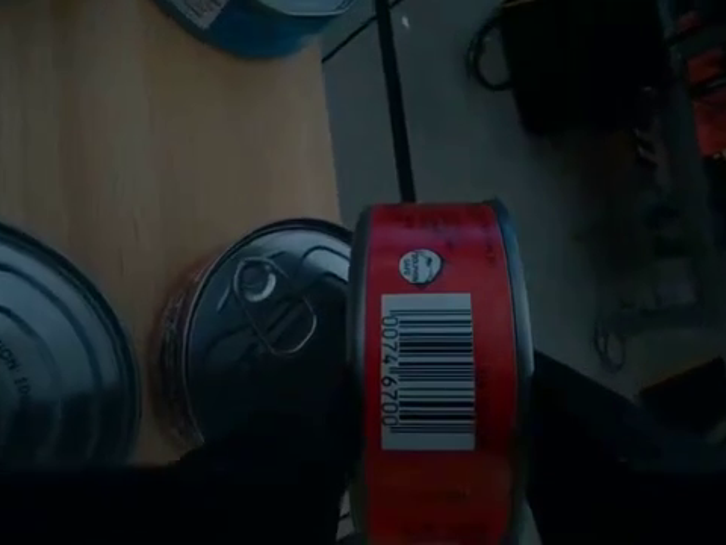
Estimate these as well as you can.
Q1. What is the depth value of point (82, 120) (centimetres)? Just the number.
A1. 14.4

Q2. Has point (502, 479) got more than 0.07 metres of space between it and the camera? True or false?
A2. true

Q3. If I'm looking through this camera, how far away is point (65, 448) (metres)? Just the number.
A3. 0.104

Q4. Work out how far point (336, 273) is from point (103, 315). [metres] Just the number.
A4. 0.066

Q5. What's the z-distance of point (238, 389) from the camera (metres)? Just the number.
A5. 0.128

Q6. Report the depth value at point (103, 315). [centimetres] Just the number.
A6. 11.3

